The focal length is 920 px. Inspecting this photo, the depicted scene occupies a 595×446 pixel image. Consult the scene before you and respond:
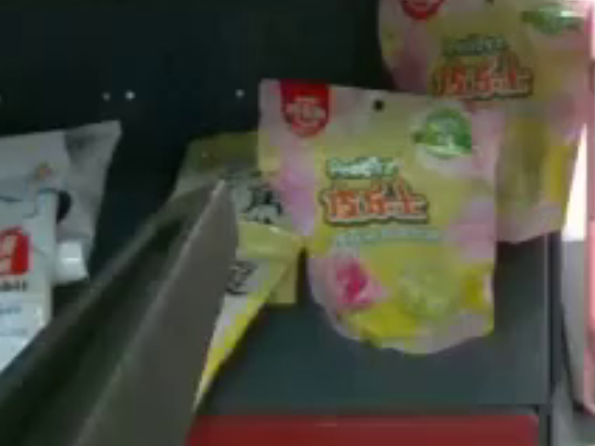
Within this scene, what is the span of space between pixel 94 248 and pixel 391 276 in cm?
28.8

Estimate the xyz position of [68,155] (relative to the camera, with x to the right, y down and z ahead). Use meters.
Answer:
(-0.187, -0.057, 0.859)

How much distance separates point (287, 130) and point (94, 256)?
0.254 m

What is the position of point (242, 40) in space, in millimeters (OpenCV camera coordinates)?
(-41, -153, 814)

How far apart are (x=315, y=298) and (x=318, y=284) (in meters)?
0.050

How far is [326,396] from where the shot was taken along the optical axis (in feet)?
2.286

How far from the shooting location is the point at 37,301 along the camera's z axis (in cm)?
77.6

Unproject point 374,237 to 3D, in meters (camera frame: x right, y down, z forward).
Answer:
(0.056, 0.010, 0.653)

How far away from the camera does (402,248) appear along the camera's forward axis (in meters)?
0.649

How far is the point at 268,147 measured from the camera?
0.659 m

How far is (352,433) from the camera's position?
68.8 centimetres

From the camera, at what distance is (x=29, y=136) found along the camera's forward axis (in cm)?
84.7

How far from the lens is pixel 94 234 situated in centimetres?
84.6

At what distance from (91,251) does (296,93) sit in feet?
0.912

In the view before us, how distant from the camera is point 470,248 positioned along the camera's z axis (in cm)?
63.5

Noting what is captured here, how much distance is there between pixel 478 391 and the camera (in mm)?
670
